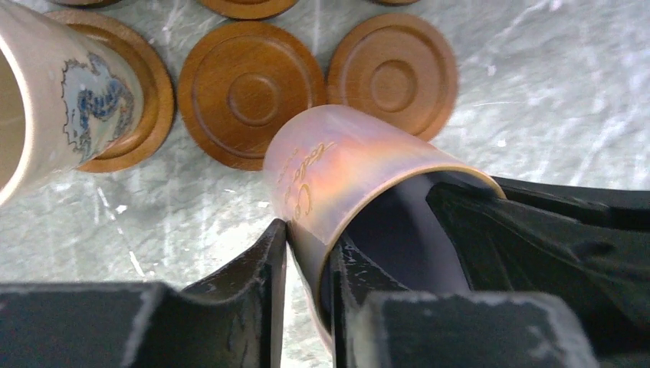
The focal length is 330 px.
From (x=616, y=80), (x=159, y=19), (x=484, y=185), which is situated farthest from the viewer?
(x=616, y=80)

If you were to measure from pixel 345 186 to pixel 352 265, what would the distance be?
0.105 ft

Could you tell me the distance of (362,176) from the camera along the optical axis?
0.11m

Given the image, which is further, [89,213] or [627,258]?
[89,213]

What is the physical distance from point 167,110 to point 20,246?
0.16m

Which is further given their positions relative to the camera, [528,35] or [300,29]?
[528,35]

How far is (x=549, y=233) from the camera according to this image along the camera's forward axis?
9.8 cm

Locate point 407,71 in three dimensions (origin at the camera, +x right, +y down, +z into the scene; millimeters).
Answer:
(67, -92, 265)

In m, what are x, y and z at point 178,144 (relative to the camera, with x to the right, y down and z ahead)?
(-0.114, -0.032, 0.257)

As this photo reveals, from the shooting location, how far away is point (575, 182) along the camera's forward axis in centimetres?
32.9

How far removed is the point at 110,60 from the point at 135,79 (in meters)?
0.03

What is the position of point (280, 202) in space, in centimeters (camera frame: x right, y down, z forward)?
(-2.0, 0.8, 15.1)

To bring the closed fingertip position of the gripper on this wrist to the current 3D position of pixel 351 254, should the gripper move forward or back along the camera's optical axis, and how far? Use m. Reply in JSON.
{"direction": "back", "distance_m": 0.049}

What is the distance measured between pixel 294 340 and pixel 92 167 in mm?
233

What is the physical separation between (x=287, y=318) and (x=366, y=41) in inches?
10.02

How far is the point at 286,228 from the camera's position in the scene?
0.14m

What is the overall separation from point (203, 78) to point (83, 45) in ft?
0.27

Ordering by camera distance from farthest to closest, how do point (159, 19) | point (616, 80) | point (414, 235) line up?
point (616, 80) > point (159, 19) > point (414, 235)

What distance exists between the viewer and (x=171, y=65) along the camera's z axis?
0.791 feet

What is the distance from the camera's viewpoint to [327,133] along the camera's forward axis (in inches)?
5.91

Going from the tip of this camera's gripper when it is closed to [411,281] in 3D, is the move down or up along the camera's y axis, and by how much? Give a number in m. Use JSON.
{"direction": "down", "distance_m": 0.029}

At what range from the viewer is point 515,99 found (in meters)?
0.29

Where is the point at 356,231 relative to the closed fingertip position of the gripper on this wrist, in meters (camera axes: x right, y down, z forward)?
(0.024, 0.008, 0.033)

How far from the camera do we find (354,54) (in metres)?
0.25

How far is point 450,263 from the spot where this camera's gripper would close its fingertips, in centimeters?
6.9

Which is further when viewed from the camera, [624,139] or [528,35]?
[624,139]

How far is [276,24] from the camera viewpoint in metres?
0.25
